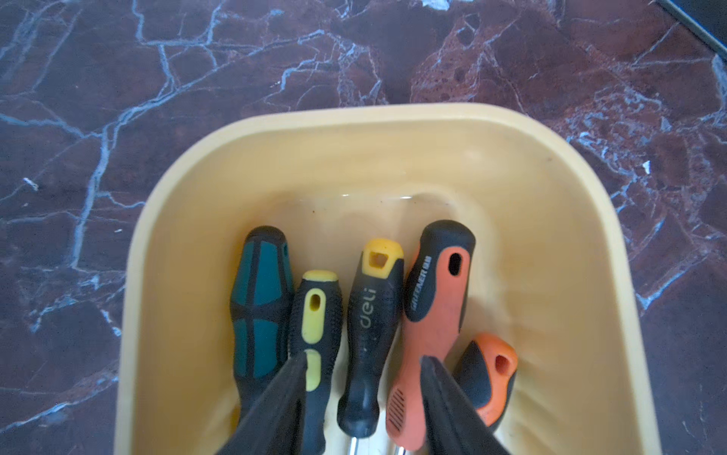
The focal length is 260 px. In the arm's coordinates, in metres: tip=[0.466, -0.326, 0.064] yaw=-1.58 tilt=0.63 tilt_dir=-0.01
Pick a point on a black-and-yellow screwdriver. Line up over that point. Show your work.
Black-and-yellow screwdriver: pixel (374, 315)
Going straight down, the gripper lands at: (362, 349)
Error right in the picture ≈ 0.006 m
Error up in the picture ≈ 0.015 m
Picture right, in the arm's axes = (cos(yaw), sin(yaw)) = (cos(-1.58), sin(-1.58)) = (-0.009, -1.000)
Picture up, in the arm's axes = (-sin(yaw), cos(yaw)) = (1.000, -0.009)
Move = error right * picture right + error up * picture up = 0.006 * (-0.009, -1.000) + 0.015 * (1.000, -0.009) = (0.015, -0.006) m
Target = tip + move = (0.466, -0.326) + (0.015, -0.006) = (0.481, -0.332) m
Distance to move = sqrt(0.015^2 + (-0.006)^2) = 0.016 m
Lined up before moving (within 0.02 m)? 0.016 < 0.02, so yes
